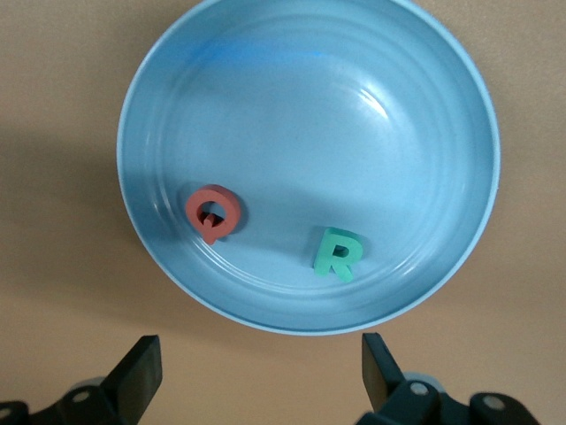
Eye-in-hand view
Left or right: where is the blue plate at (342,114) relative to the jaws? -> right
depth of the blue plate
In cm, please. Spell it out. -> eighteen centimetres
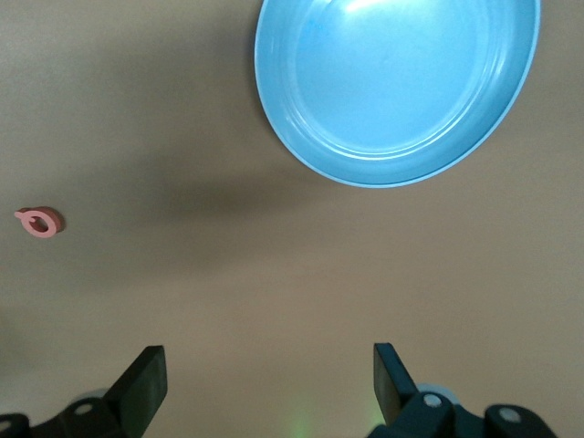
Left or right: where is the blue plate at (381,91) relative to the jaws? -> right
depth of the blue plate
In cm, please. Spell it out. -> twenty-eight centimetres
